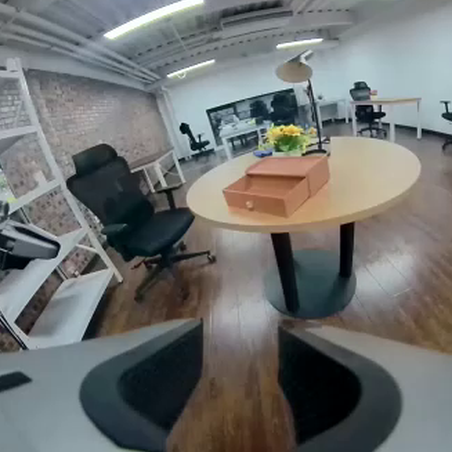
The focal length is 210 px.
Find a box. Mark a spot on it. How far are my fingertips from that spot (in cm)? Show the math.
Where the fingertips would meet: pixel (226, 314), depth ~ 10.7 cm
Box: pixel (277, 184), depth ~ 60.2 cm
Ahead = object depth - fingertip depth = 60.2 - 10.7 = 49.5 cm
Right of the fingertips ~ 11.9 cm
Down from the fingertips ~ -14.8 cm
Total distance = sqrt(ahead**2 + right**2 + down**2) = sqrt(49.5**2 + 11.9**2 + (-14.8)**2) = 53.0 cm
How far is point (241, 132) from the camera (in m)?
2.895
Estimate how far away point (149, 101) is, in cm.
493.3
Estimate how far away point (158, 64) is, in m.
3.860
